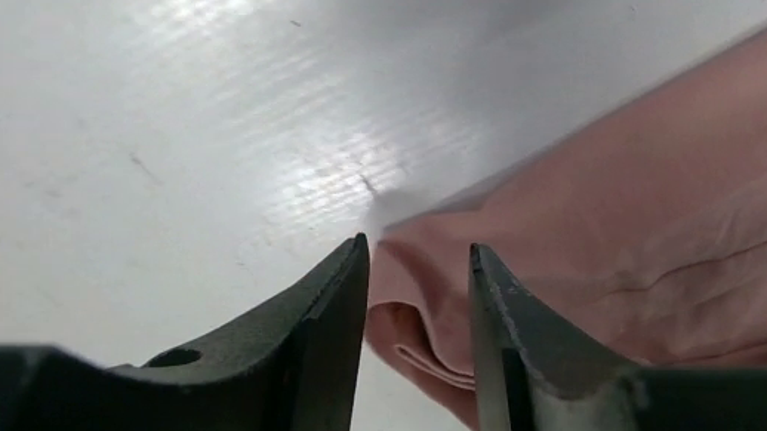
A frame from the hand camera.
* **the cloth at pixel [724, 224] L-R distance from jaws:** 0.124 meters to the right.
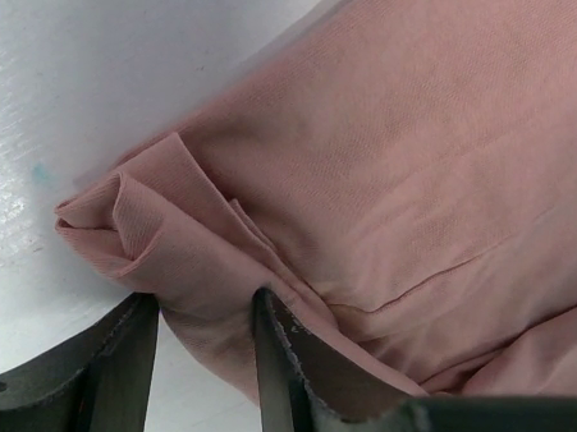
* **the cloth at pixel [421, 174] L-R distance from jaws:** 0.064 meters to the right.
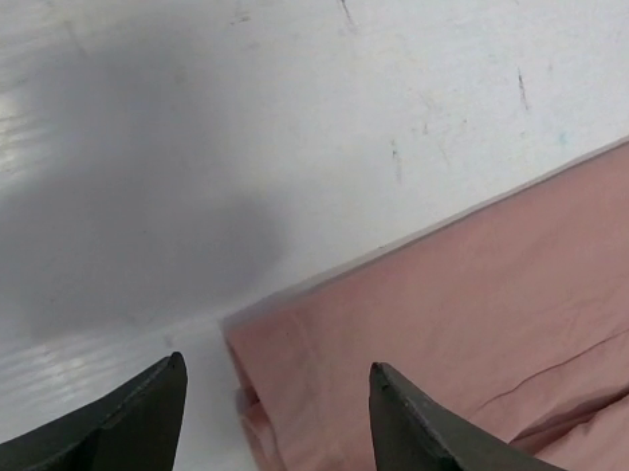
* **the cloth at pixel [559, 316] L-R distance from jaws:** 0.136 meters to the right.
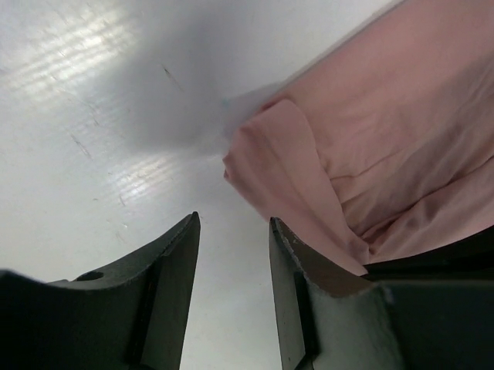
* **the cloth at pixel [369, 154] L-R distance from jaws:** 0.096 meters to the right.
